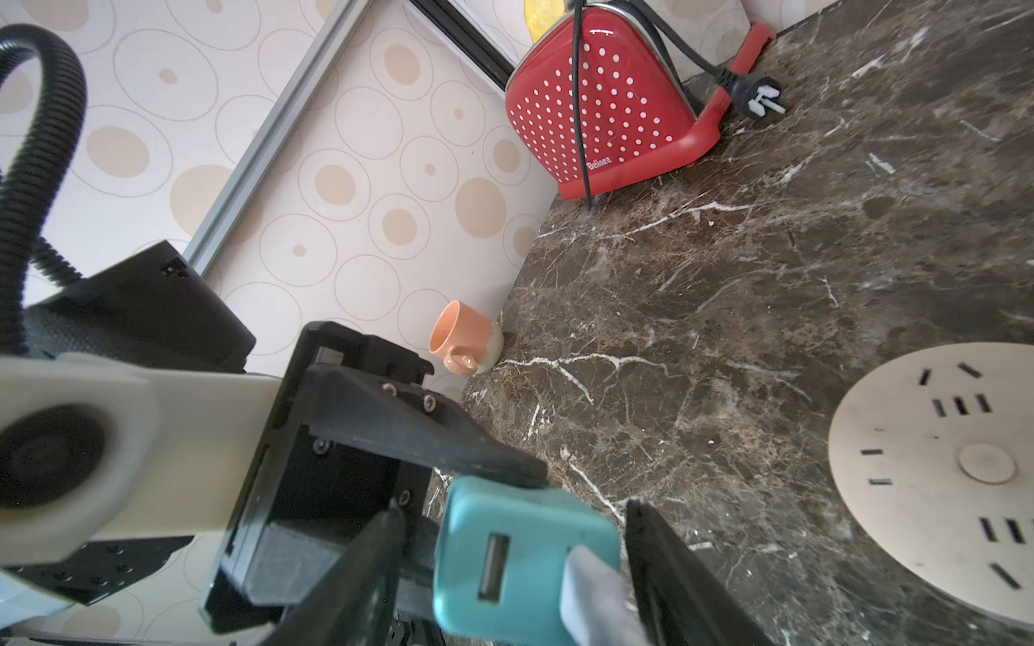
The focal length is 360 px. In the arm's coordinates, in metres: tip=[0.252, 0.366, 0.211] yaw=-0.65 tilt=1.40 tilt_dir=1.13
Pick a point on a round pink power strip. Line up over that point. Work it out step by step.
Round pink power strip: pixel (941, 475)
Going straight down, the gripper lands at: (517, 527)
Gap right in the picture ≈ 0.080 m
Gap up in the picture ≈ 0.038 m
Picture right, in the arm's axes = (cos(yaw), sin(yaw)) = (cos(-0.65), sin(-0.65)) = (0.796, -0.605)
Picture up, in the arm's axes = (-sin(yaw), cos(yaw)) = (0.605, 0.796)
Move = gap right * picture right + gap up * picture up = 0.080 * (0.796, -0.605) + 0.038 * (0.605, 0.796) = (0.087, -0.018) m
Goal = tip + move = (0.252, 0.366) + (0.087, -0.018) = (0.339, 0.348) m
Distance to move = sqrt(0.087^2 + (-0.018)^2) = 0.089 m
Lined up already (within 0.02 m)? 0.089 >= 0.02, so no
